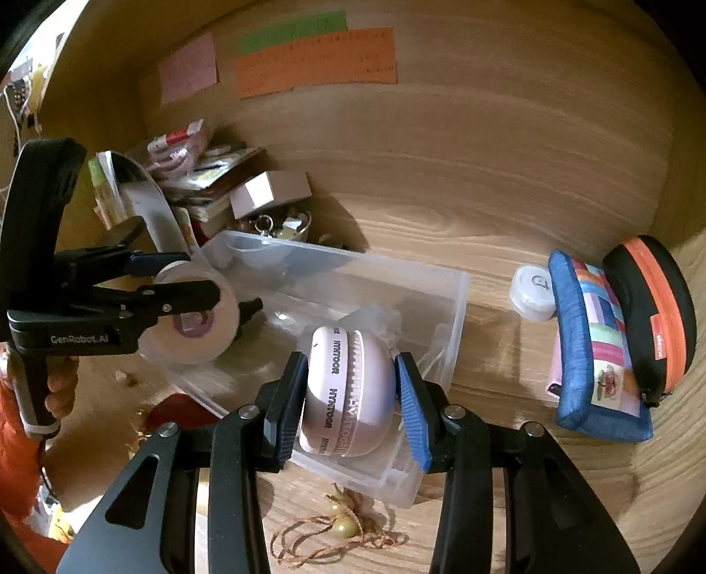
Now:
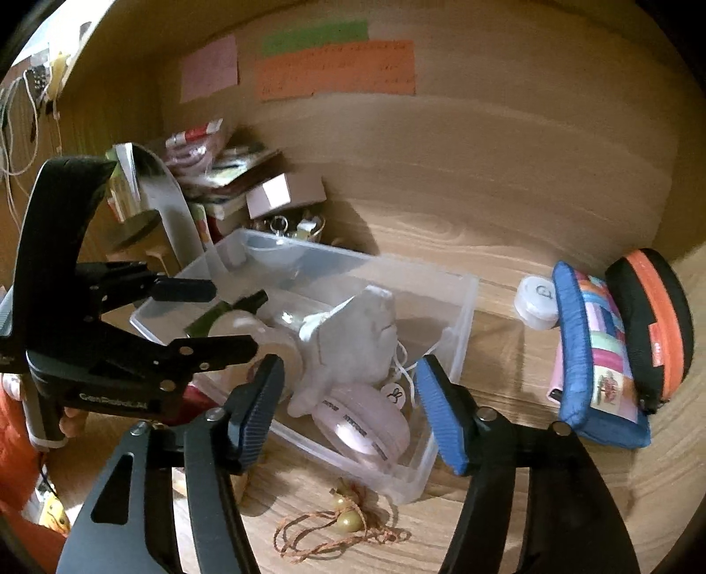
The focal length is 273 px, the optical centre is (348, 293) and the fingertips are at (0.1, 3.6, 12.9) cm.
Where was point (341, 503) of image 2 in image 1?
[336, 509]
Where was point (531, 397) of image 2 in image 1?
[529, 392]
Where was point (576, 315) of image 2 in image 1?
[574, 307]
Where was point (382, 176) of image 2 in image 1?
[367, 169]
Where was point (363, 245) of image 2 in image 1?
[351, 240]
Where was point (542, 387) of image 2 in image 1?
[541, 381]
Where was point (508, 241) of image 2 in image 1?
[500, 231]
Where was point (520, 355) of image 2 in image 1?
[517, 349]
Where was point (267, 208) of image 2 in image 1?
[251, 207]
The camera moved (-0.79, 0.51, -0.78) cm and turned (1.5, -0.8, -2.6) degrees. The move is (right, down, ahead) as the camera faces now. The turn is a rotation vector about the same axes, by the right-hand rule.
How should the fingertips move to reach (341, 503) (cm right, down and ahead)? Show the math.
In image 1: (336, 509)
Lens distortion: too large to triangulate
Depth by eye ≈ 14.0 cm
Right of the camera ≈ -0.4 cm
Down from the camera ≈ 13.8 cm
Offset = (right, down, depth) − fingertips = (-0.4, 13.8, 14.0) − (0.1, 3.6, 12.9) = (-0.5, 10.2, 1.1) cm
Between the fingers? no
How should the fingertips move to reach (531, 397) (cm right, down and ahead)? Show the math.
In image 1: (529, 392)
Lens distortion: too large to triangulate
Depth by eye ≈ 19.6 cm
Right of the camera ≈ 16.9 cm
Down from the camera ≈ 9.6 cm
Offset = (right, down, depth) − fingertips = (16.9, 9.6, 19.6) − (0.1, 3.6, 12.9) = (16.8, 6.0, 6.7) cm
Between the fingers? no
